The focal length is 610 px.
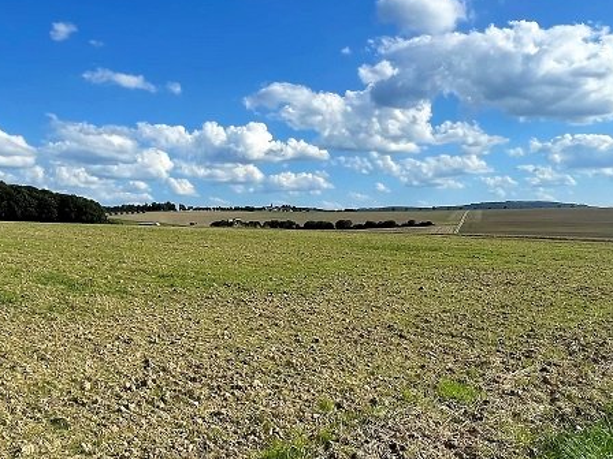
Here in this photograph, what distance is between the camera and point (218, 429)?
9.60 metres

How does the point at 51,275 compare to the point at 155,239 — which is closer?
the point at 51,275

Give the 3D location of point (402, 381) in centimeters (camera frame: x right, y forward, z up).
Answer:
(180, 1254, -295)

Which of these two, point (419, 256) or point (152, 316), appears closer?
point (152, 316)

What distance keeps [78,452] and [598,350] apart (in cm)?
1187

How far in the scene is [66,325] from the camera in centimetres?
1675

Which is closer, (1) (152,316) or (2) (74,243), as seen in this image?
(1) (152,316)

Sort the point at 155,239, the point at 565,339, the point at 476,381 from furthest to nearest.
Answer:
the point at 155,239
the point at 565,339
the point at 476,381

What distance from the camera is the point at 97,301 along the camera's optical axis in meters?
20.8

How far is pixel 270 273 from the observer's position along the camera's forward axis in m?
31.2

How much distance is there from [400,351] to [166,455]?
7793 millimetres

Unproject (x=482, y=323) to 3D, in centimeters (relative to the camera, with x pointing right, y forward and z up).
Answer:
(507, 1897, -271)

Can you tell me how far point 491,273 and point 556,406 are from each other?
23.5m

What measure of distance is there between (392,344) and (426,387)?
12.3ft

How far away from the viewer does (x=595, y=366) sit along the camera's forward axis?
44.7 ft

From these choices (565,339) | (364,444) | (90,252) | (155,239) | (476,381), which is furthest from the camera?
(155,239)

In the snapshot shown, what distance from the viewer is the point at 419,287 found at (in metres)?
27.5

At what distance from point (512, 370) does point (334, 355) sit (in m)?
3.80

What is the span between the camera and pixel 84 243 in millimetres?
46324

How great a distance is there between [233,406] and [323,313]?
9834 mm

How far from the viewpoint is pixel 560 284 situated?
28477mm

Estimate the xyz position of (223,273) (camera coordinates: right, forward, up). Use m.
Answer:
(-4.27, 30.29, -2.15)

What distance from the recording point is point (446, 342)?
1630cm
